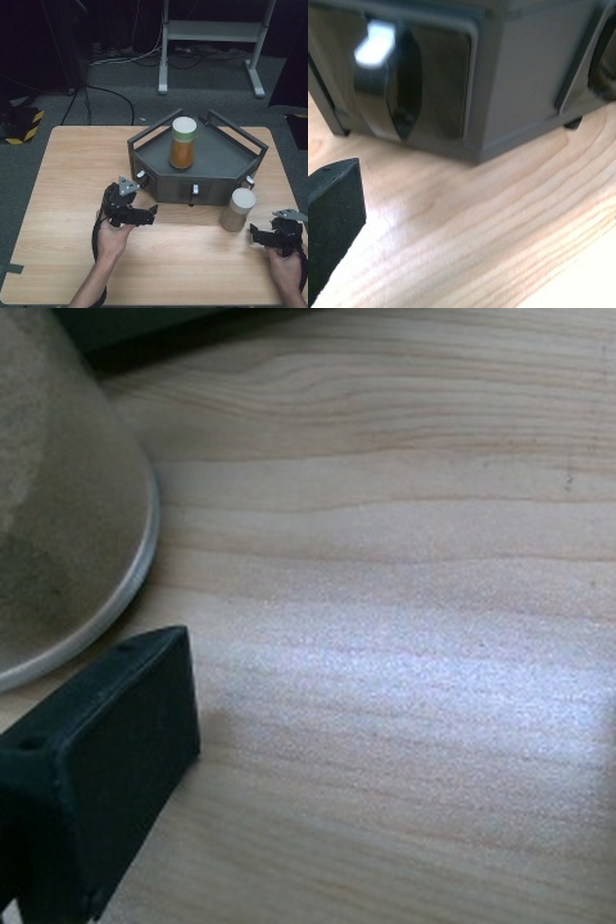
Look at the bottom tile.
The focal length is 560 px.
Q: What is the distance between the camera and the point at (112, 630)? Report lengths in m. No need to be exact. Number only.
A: 0.13
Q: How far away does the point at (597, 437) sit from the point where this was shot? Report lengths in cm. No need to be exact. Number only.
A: 15
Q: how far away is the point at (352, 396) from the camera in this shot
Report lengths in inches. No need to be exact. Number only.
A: 7
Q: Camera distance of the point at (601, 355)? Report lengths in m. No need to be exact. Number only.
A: 0.17
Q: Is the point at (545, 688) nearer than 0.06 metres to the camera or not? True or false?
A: False.
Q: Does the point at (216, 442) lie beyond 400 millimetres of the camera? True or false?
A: False.
